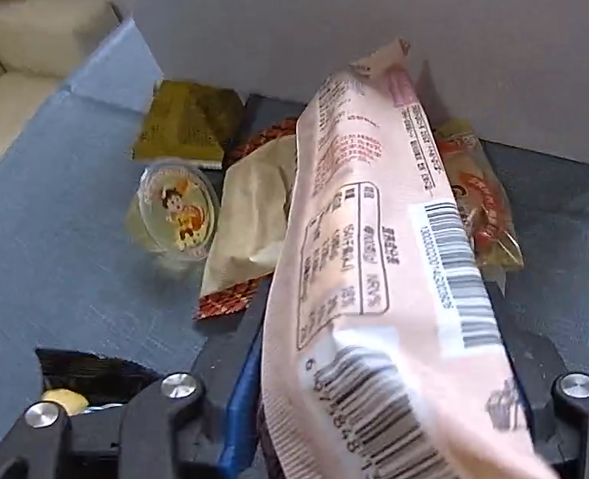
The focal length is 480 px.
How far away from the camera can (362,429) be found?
76mm

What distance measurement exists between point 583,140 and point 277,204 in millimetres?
154

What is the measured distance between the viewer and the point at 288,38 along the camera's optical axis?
0.24 m

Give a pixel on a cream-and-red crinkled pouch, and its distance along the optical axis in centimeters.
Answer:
[252, 210], 23.5 centimeters

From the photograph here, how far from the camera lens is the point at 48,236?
12.28 inches

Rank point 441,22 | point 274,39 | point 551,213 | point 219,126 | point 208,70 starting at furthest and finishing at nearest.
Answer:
point 208,70 → point 219,126 → point 274,39 → point 551,213 → point 441,22

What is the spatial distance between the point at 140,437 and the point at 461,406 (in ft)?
0.18

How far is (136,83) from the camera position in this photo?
0.37 metres

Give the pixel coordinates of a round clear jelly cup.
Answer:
(174, 218)

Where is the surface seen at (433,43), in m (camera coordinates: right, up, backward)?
(0.061, 0.087, -0.193)

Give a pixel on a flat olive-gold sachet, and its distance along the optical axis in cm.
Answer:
(186,120), 27.0 cm

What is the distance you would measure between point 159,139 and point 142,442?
0.21 meters

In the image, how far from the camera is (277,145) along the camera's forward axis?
24.1 centimetres

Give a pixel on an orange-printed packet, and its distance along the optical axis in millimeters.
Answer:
(481, 210), 190 millimeters

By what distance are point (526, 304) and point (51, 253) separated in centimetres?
29.1

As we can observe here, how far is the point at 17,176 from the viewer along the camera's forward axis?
0.36 meters

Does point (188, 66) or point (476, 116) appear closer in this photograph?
point (476, 116)

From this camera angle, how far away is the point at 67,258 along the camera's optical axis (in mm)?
294

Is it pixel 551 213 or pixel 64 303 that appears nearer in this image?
pixel 551 213

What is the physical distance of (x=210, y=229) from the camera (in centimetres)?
24.8

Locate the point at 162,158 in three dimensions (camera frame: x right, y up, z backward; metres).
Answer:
(-0.073, 0.042, -0.252)
